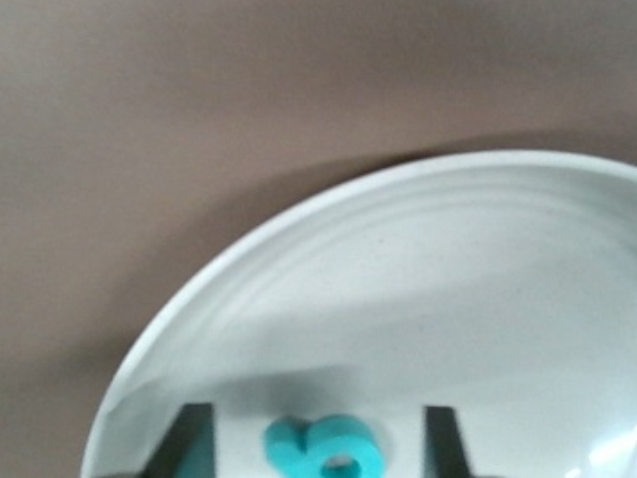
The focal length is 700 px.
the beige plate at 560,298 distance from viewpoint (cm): 18.6
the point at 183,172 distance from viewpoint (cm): 17.0
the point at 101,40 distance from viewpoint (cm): 15.7
